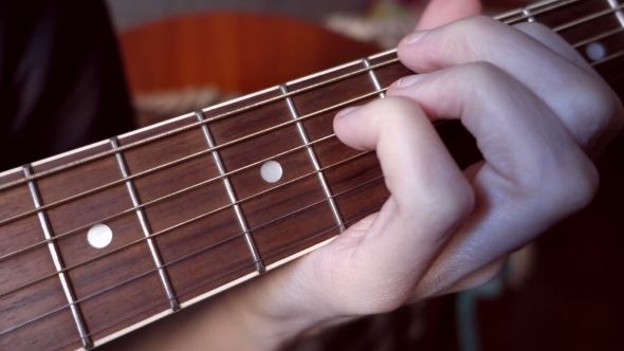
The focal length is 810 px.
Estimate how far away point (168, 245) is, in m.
0.222
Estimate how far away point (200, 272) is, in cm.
22.3
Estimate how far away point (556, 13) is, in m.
0.266
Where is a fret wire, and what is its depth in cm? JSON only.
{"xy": [146, 226], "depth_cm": 22.1}
